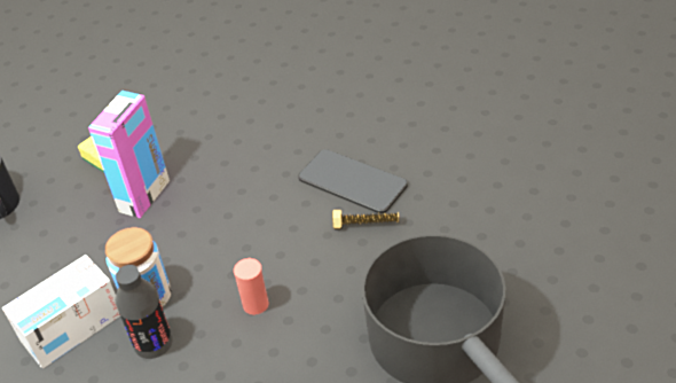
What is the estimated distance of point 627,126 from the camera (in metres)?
1.398

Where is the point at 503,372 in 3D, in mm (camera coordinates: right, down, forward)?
(178, 194, 980)

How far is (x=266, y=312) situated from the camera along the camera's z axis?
1.199 metres

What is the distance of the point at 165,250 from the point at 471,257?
1.456 feet

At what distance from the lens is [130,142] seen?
1.273 metres

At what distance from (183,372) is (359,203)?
0.360 metres

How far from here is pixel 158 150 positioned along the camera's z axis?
134.9cm

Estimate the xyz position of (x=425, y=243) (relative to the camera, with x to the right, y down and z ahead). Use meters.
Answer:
(0.111, 0.066, 1.153)

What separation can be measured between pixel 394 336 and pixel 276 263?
27.4 centimetres

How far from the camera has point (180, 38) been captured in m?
1.677

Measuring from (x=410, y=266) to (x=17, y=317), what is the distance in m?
0.509

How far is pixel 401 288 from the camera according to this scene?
1.199m

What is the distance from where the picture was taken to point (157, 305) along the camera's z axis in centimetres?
111.5

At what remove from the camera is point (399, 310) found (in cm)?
117.9

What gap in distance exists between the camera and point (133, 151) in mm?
1287

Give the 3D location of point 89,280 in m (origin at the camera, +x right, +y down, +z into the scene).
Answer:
(-0.325, 0.116, 1.167)
